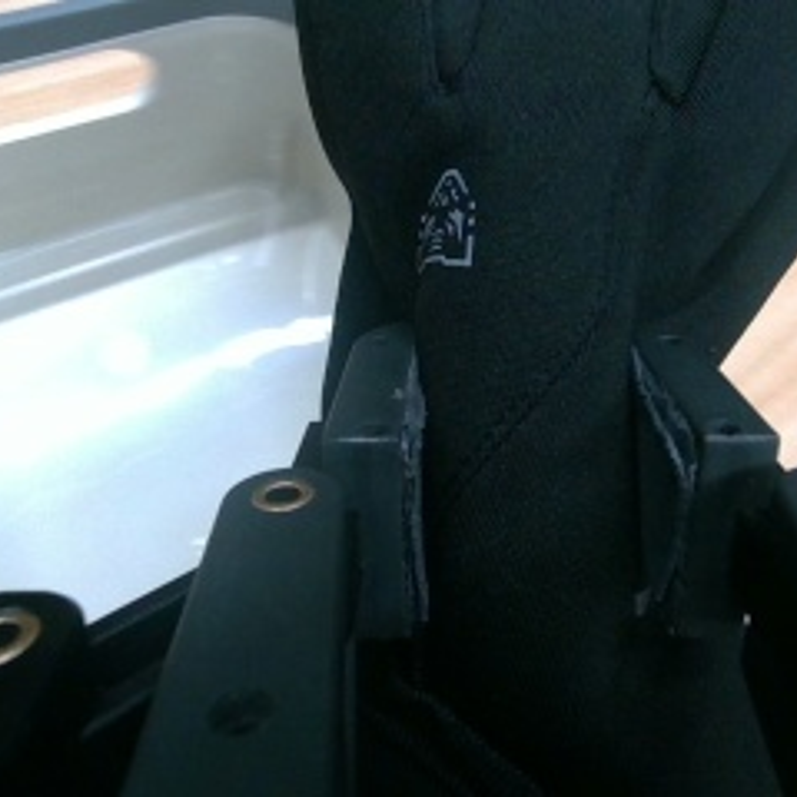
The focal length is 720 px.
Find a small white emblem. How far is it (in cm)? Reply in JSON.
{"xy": [443, 217], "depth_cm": 9.7}
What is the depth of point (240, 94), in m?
0.251
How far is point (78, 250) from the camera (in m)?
0.260
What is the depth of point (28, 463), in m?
0.232
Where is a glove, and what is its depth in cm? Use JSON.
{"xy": [546, 370], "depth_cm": 9.4}
